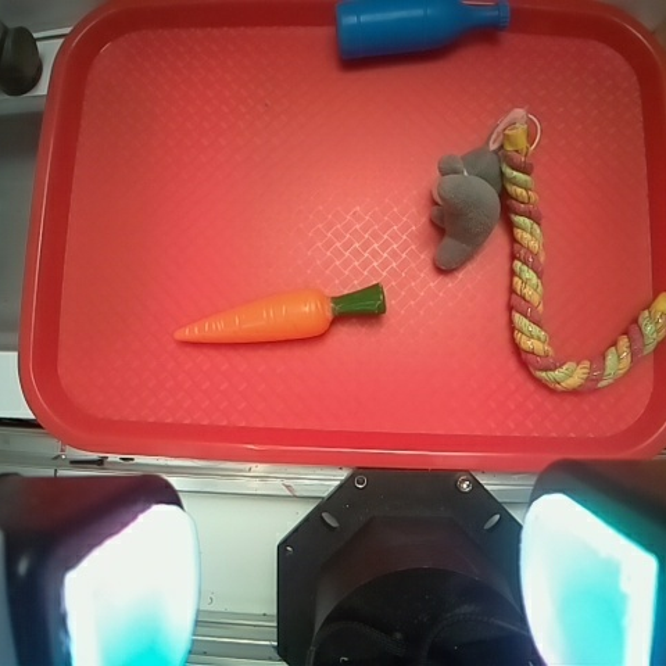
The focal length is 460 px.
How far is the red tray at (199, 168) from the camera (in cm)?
29.3
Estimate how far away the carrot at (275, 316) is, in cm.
28.1
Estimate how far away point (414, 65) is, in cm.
29.2
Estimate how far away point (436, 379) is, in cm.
28.3
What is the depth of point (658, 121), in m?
0.279
